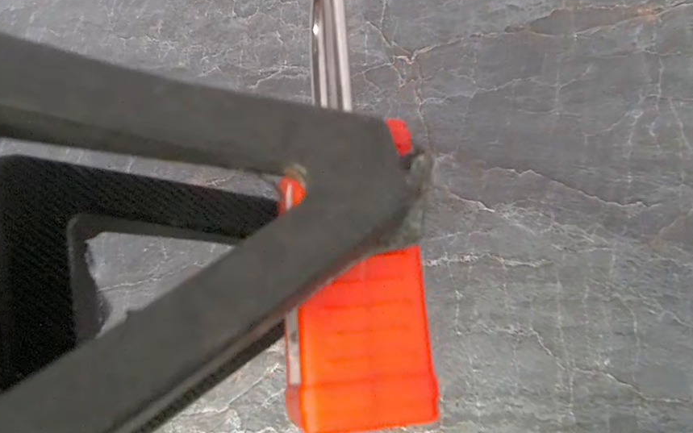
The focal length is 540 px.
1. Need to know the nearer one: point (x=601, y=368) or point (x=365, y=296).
Point (x=365, y=296)
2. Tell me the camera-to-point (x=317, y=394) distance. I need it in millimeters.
82 mm
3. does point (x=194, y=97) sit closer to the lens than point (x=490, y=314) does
Yep
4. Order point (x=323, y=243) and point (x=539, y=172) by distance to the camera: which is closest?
Point (x=323, y=243)
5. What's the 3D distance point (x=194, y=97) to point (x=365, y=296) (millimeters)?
37 mm
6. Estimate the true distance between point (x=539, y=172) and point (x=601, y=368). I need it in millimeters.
87 mm
